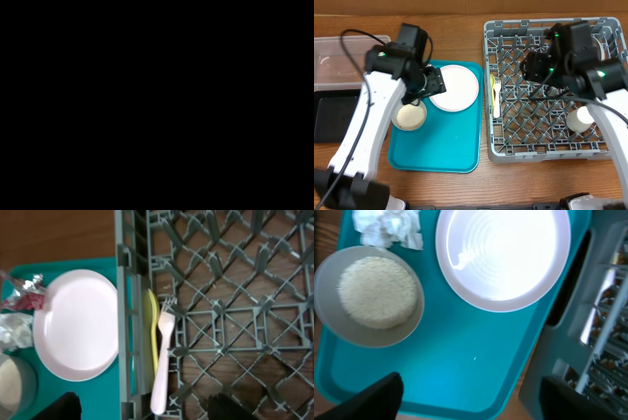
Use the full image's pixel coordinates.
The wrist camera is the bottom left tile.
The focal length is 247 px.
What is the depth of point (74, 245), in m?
0.461
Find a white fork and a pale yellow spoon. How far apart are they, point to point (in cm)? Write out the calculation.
White fork: pixel (163, 362), depth ~ 33.1 cm
Pale yellow spoon: pixel (153, 328), depth ~ 34.3 cm
Difference in the image plane ~ 4.7 cm
Depth difference = 34.3 - 33.1 = 1.2 cm
Straight-line distance = sqrt(difference in the image plane**2 + depth difference**2) = sqrt(4.7**2 + 1.2**2) = 4.9 cm
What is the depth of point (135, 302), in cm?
32.2
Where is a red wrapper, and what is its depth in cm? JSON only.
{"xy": [26, 294], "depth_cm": 42.8}
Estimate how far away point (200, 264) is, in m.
0.360
